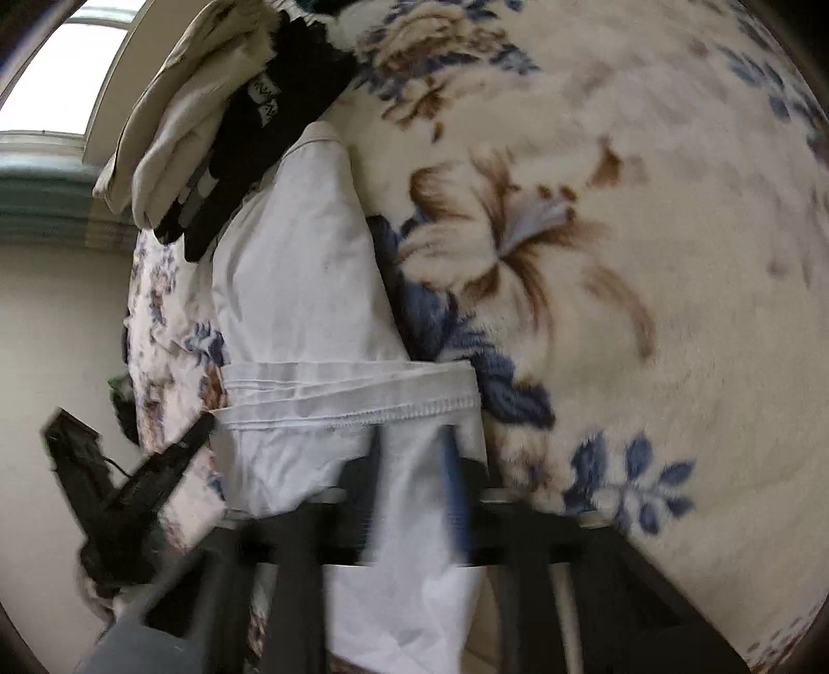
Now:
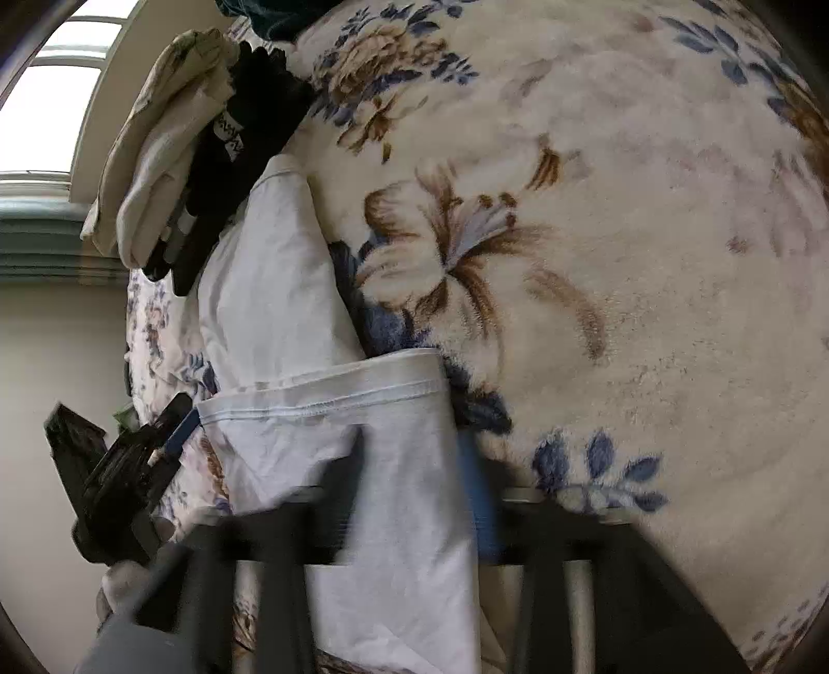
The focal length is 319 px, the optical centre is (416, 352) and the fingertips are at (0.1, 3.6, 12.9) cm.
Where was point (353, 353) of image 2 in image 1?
[389, 330]
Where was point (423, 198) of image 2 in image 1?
[477, 180]
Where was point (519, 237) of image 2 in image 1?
[578, 232]
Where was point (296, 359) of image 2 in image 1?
[323, 333]
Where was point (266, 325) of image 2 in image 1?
[290, 294]
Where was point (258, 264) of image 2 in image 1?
[287, 230]
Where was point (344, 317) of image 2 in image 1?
[381, 293]
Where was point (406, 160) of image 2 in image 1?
[460, 141]
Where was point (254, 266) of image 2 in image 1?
[282, 232]
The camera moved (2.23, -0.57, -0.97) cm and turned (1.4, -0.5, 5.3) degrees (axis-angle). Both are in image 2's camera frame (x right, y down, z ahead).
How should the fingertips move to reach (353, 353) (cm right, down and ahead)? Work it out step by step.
Same point in image 1: (389, 330)
Lens distortion: small
With the camera's turn undone = (389, 330) rotated by (-1.4, 0.5, -5.3) degrees = (390, 340)
Disparity in x = 390 - 353 = 37 px
Pixels from centre = 390 - 416 = -26 px
Depth = (focal length × move right - pixels from centre × move ahead) / disparity = (319 × 2.23 - (-26) × (-0.97)) / 37 = (711.37 - 25.22) / 37 = 686.15 / 37 = 18.5 cm
Right of the camera = (x - centre x) × depth / focal length = (353 - 416) × 18.5 / 319 = -3.7 cm
Down from the camera = (y - centre y) × depth / focal length = (353 - 352) × 18.5 / 319 = 0.1 cm
Offset = (right, down, depth) - fingertips = (-3.7, 0.1, 18.5) - (0.1, 3.6, 12.9) = (-3.8, -3.5, 5.6) cm
Is that point where the fingertips would close? no
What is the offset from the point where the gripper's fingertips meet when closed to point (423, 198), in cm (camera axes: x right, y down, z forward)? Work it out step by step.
Same point in image 1: (477, 180)
Lens distortion: too large to triangulate
Depth ≈ 16.5 cm
Right of the camera ≈ 0.4 cm
Down from the camera ≈ -8.7 cm
Offset = (right, down, depth) - fingertips = (0.4, -8.7, 16.5) - (0.1, 3.6, 12.9) = (0.3, -12.3, 3.6) cm
Is that point where the fingertips would close? no
